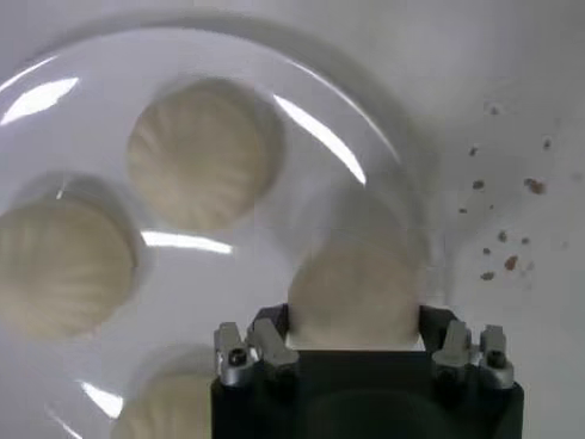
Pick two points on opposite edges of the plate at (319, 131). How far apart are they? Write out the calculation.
Actual size: about 20.0 cm
Edges: (43, 57), (211, 348)
Size in the image = sqrt((211 - 43)^2 + (348 - 57)^2) = 336 px
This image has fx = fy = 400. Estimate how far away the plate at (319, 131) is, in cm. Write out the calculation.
Distance from the camera = focal length * actual size / size in the image = 400 * 20.0 / 336 = 23.8 cm
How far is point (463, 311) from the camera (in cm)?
28.2
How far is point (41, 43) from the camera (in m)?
0.243
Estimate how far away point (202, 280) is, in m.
0.259
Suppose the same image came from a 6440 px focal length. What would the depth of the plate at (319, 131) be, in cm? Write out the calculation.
Distance from the camera = focal length * actual size / size in the image = 6440 * 20.0 / 336 = 383.3 cm
